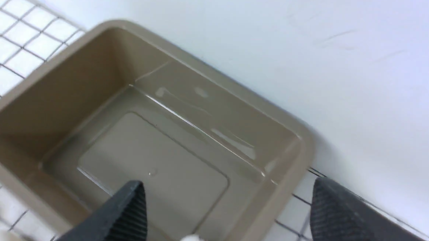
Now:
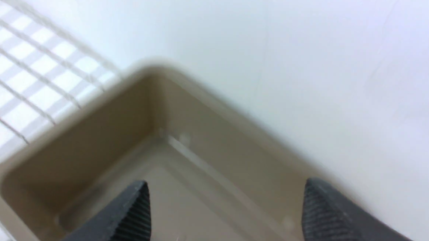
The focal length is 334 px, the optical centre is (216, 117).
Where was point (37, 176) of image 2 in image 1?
[14, 127]
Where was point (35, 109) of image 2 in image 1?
[13, 70]
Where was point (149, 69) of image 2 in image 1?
[108, 23]
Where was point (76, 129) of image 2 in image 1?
[44, 83]
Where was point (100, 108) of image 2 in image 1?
[64, 62]
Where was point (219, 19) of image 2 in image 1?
out of view
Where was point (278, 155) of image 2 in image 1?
[230, 92]
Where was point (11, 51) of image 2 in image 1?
out of view
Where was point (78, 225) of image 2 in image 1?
[60, 169]
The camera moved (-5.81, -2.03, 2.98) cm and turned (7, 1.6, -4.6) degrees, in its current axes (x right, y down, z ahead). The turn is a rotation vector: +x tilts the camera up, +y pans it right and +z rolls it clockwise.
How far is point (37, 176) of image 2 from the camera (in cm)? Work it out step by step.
In image 1: (14, 127)
Lens distortion: small
With the camera's turn undone = (14, 127) rotated by (-7, -1.6, 4.6) degrees = (-3, 152)
Disparity in x = -3 − 37 = -40 px
Pixels from centre = -3 − 216 = -219 px
Depth = (focal length × move right − pixels from centre × move ahead) ÷ disparity = (334 × (-5.81) − (-219) × 2.98) ÷ (-40) = (-1940.54 − (-652.62)) ÷ (-40) = -1287.92 ÷ (-40) = 32.2 cm
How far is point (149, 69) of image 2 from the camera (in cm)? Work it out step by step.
In image 1: (108, 23)
Lens distortion: small
With the camera's turn undone = (108, 23) rotated by (-7, -1.6, 4.6) degrees = (107, 57)
Disparity in x = 107 − 149 = -42 px
Pixels from centre = 107 − 216 = -109 px
Depth = (focal length × move right − pixels from centre × move ahead) ÷ disparity = (334 × (-5.81) − (-109) × 2.98) ÷ (-42) = (-1940.54 − (-324.82)) ÷ (-42) = -1615.72 ÷ (-42) = 38.5 cm
